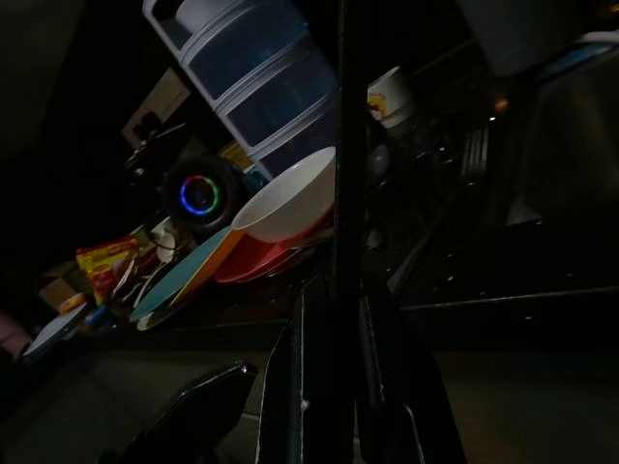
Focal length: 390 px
**Question:** What's the additional depth of the spot at pixel x=182, y=245 compared with the spot at pixel x=239, y=75?
**Answer:** Approximately 302 mm.

**Question:** What's the additional depth of the spot at pixel x=451, y=148 compared with the spot at pixel x=373, y=346?
**Answer:** Approximately 379 mm.

**Question:** Can you tell me whether the spot at pixel x=368, y=238 or the spot at pixel x=296, y=250 is closer to the camera?
**Answer:** The spot at pixel x=368, y=238.

**Question:** please estimate depth for the spot at pixel x=239, y=324
**Answer:** Approximately 428 mm.

**Question:** Tell me how far it is between the spot at pixel x=239, y=324 and the spot at pixel x=451, y=148.
**Answer:** Approximately 311 mm.

**Question:** what's the real distance the spot at pixel x=239, y=75 to the spot at pixel x=373, y=346
**Answer:** Approximately 689 mm.

